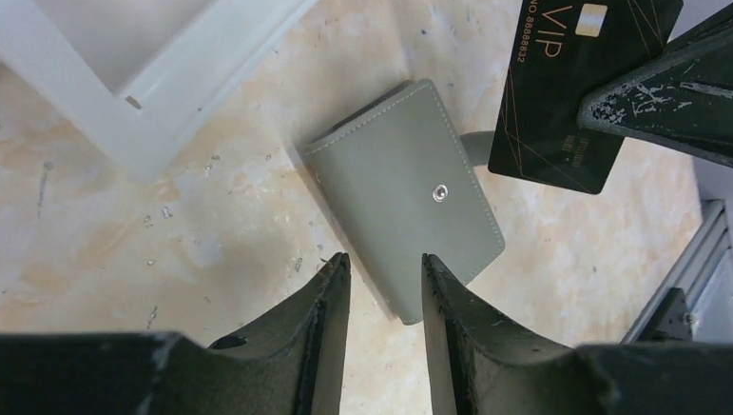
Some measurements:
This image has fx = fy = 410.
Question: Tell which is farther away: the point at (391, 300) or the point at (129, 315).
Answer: The point at (391, 300)

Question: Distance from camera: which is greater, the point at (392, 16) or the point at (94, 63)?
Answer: The point at (392, 16)

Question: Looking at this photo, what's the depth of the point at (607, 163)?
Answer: 174 millimetres

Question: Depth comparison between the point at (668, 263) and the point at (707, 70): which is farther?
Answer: The point at (668, 263)

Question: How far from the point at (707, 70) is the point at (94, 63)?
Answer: 215 millimetres

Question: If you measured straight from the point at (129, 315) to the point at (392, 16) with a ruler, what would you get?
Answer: 188 millimetres

